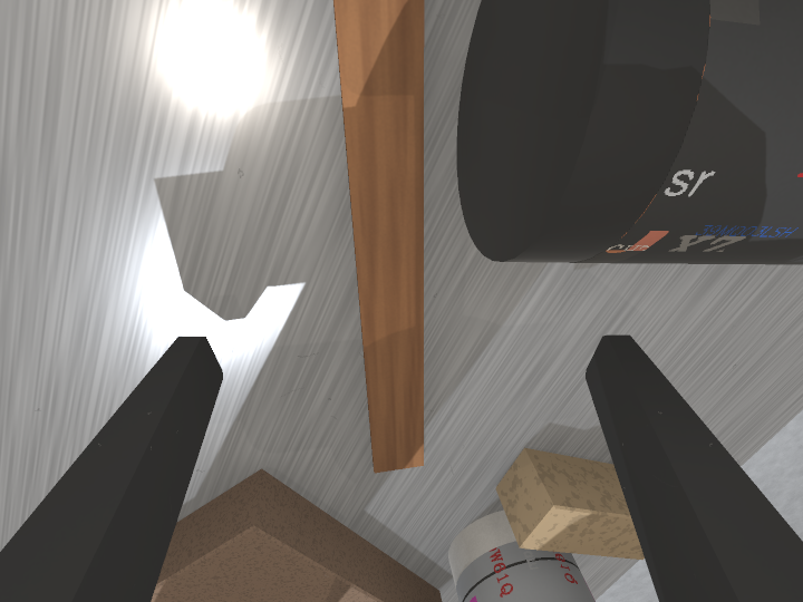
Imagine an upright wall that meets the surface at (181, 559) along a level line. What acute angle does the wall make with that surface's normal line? 90 deg.
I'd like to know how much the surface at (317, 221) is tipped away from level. 0 deg.
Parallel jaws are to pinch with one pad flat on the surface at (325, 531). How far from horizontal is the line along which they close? 0 deg.
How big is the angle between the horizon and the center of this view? 59 deg.
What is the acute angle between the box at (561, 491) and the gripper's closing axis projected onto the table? 23 deg.
